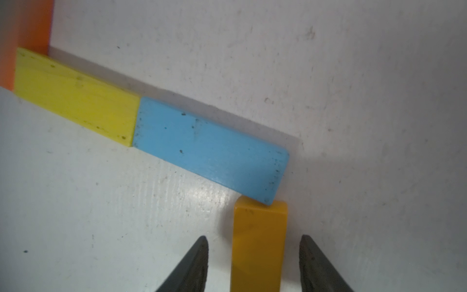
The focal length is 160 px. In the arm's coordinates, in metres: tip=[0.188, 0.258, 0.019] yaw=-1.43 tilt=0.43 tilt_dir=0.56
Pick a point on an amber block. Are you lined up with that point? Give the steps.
Amber block: pixel (258, 240)
Where the gripper would land: (250, 245)
Offset right in the picture ~ 0.005 m
Offset up in the picture ~ 0.009 m
Picture right, in the arm's axes = (cos(yaw), sin(yaw)) = (cos(-1.43), sin(-1.43)) = (0.140, -0.990)
Picture up, in the arm's axes = (-sin(yaw), cos(yaw)) = (0.990, 0.140)
Move = offset right * picture right + offset up * picture up = 0.005 * (0.140, -0.990) + 0.009 * (0.990, 0.140) = (0.010, -0.004) m
Target = tip + move = (0.188, 0.258) + (0.010, -0.004) = (0.198, 0.254) m
Distance to move = sqrt(0.010**2 + (-0.004)**2) = 0.011 m
Lined up (within 0.02 m)? 0.011 < 0.02, so yes
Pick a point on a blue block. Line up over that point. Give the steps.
Blue block: pixel (209, 151)
Where the gripper would land: (250, 245)
Offset right in the picture ~ -0.021 m
Offset up in the picture ~ 0.050 m
Picture right, in the arm's axes = (cos(yaw), sin(yaw)) = (cos(-1.43), sin(-1.43)) = (0.140, -0.990)
Picture up, in the arm's axes = (-sin(yaw), cos(yaw)) = (0.990, 0.140)
Move = offset right * picture right + offset up * picture up = -0.021 * (0.140, -0.990) + 0.050 * (0.990, 0.140) = (0.047, 0.028) m
Target = tip + move = (0.188, 0.258) + (0.047, 0.028) = (0.235, 0.286) m
Distance to move = sqrt(0.047**2 + 0.028**2) = 0.055 m
Lined up before the move (within 0.02 m)? 0.055 >= 0.02, so no
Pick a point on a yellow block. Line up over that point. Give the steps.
Yellow block: pixel (76, 95)
Where the gripper would land: (250, 245)
Offset right in the picture ~ -0.098 m
Offset up in the picture ~ 0.079 m
Picture right, in the arm's axes = (cos(yaw), sin(yaw)) = (cos(-1.43), sin(-1.43)) = (0.140, -0.990)
Picture up, in the arm's axes = (-sin(yaw), cos(yaw)) = (0.990, 0.140)
Move = offset right * picture right + offset up * picture up = -0.098 * (0.140, -0.990) + 0.079 * (0.990, 0.140) = (0.064, 0.108) m
Target = tip + move = (0.188, 0.258) + (0.064, 0.108) = (0.252, 0.366) m
Distance to move = sqrt(0.064**2 + 0.108**2) = 0.126 m
Lined up before the move (within 0.02 m)? 0.126 >= 0.02, so no
